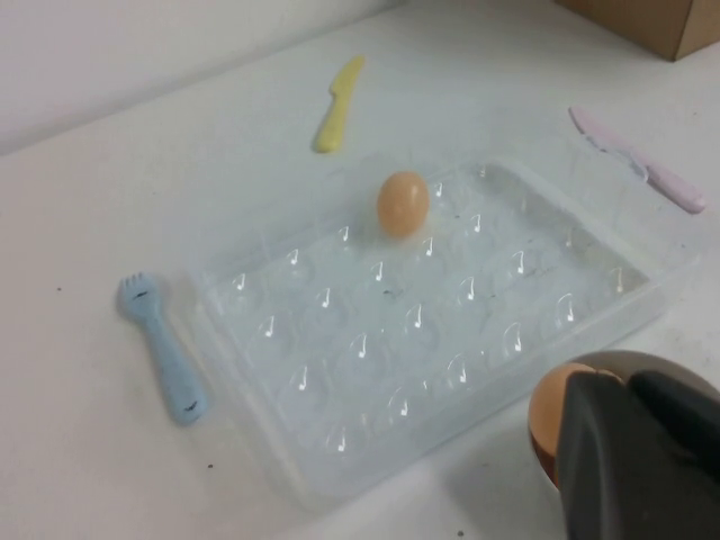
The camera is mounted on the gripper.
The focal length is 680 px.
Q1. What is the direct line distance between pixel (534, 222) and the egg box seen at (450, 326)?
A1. 13.2 cm.

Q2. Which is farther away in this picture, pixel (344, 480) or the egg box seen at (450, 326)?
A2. The egg box seen at (450, 326).

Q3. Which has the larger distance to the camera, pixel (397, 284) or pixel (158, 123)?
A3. Pixel (158, 123).

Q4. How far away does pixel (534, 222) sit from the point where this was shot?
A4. 56.5 cm.

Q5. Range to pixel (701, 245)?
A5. 53.2 cm.

